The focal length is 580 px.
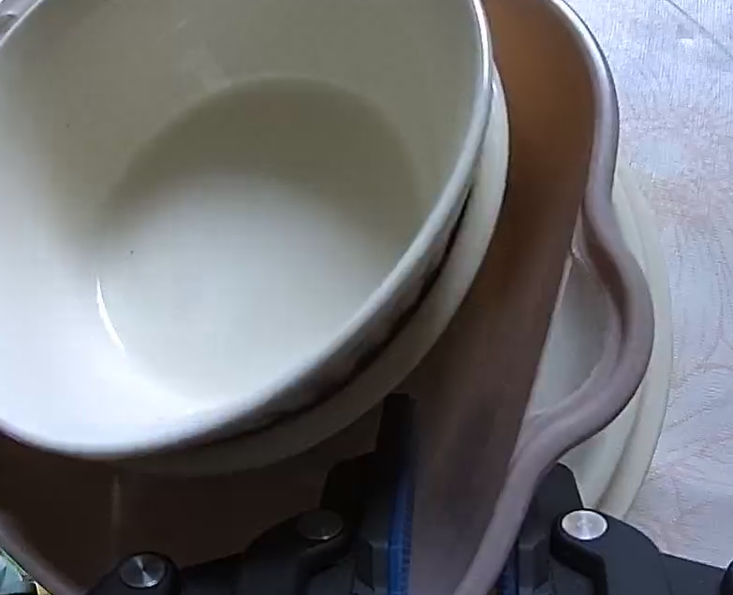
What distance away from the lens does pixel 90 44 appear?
11.3cm

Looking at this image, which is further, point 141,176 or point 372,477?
point 141,176

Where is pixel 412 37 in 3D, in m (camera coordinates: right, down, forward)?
(0.008, -0.050, 0.102)

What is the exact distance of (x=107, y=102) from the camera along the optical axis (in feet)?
0.40

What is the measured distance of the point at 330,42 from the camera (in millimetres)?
117

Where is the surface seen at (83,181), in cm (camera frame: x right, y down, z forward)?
(-6.9, -2.7, 12.5)

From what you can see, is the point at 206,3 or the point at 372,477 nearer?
the point at 372,477

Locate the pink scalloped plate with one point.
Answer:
(536,285)

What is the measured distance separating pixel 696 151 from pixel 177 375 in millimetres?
169

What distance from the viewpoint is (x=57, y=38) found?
0.11 meters

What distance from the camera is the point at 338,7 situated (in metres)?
0.11

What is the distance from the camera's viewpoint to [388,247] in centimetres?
11.1

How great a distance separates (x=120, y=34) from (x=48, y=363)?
0.246 ft

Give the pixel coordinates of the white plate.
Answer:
(626, 452)

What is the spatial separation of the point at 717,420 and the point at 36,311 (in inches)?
7.06

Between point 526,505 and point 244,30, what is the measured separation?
0.11 meters

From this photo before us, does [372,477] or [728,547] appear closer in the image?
[372,477]

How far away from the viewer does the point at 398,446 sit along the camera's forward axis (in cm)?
9.5

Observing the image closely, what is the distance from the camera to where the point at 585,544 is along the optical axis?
71 millimetres
